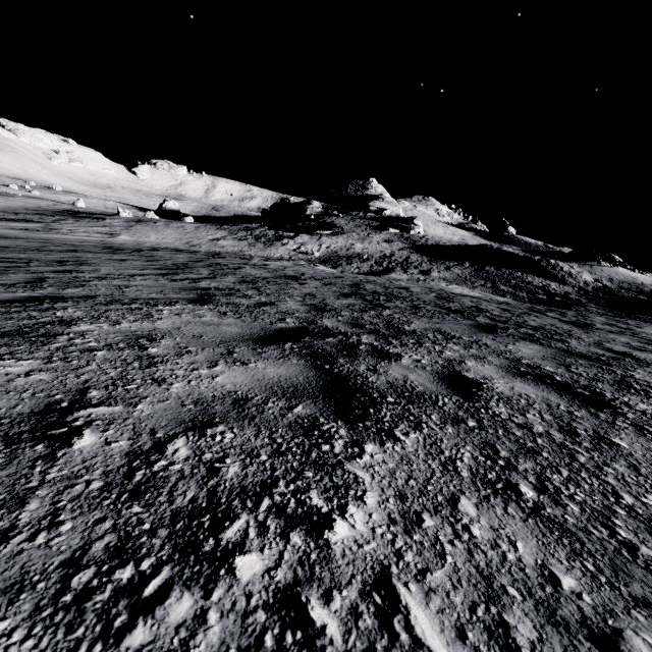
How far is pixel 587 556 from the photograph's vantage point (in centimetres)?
108

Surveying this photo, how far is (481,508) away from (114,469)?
1.35 metres

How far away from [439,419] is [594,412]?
1376 mm

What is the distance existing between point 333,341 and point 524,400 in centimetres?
193

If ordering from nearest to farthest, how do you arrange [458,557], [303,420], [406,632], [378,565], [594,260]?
[406,632]
[378,565]
[458,557]
[303,420]
[594,260]

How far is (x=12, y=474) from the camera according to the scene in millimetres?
1052

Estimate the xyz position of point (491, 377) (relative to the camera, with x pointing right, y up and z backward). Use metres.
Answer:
(1.54, -0.48, -3.03)

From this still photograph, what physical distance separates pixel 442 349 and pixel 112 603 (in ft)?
12.2

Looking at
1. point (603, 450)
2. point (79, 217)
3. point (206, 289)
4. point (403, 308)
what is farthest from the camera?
point (79, 217)

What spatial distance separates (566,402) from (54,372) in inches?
140

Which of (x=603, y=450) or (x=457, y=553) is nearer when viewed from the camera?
(x=457, y=553)

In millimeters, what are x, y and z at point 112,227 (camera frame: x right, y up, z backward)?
(-18597, 8566, -28406)

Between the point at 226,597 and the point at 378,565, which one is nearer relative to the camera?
the point at 226,597

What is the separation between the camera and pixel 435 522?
3.70 ft

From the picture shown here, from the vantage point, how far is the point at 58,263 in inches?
339

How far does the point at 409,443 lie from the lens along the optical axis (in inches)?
65.4

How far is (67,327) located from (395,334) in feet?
11.9

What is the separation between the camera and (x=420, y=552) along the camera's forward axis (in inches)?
38.9

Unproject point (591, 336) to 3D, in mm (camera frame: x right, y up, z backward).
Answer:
(5295, -213, -6504)

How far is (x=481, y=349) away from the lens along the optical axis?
165 inches

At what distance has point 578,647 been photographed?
0.78 meters

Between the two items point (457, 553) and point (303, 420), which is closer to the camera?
point (457, 553)

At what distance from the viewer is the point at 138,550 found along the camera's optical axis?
856 millimetres
